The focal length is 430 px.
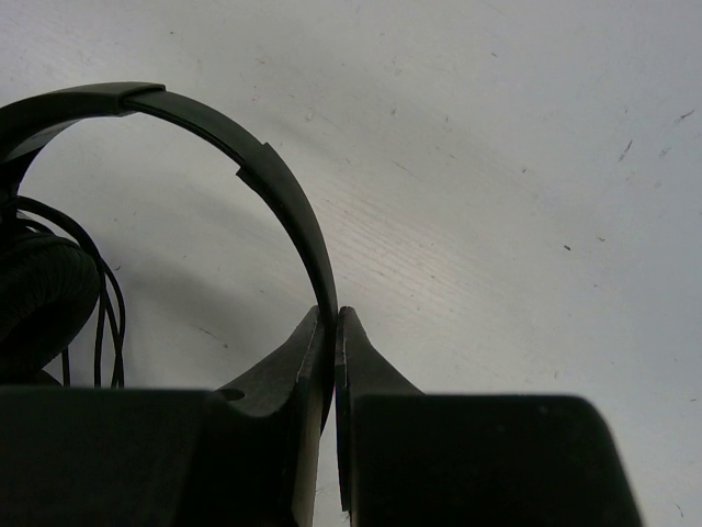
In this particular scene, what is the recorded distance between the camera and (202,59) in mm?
231

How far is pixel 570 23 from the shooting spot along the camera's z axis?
251mm

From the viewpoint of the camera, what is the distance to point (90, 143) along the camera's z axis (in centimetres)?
22.6

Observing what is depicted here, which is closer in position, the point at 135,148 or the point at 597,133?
the point at 135,148

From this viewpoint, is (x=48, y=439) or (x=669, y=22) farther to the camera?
(x=669, y=22)

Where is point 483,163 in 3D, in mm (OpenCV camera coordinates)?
(76, -61, 246)

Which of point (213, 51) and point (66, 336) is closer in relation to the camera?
point (66, 336)

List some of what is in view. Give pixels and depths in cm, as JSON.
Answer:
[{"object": "headband", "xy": [210, 121], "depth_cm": 10.7}]

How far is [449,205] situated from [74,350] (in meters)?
0.218

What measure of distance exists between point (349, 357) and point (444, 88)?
0.649ft

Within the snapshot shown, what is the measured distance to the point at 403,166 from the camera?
241 mm

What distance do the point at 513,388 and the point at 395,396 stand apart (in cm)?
23.7

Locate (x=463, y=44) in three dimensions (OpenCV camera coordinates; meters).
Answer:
(0.064, -0.129, 0.245)

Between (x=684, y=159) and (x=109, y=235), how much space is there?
0.336m

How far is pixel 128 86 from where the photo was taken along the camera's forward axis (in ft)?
0.353

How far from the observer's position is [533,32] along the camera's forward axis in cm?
24.9

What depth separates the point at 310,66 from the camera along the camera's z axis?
237 mm

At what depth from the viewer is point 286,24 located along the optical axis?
0.236m
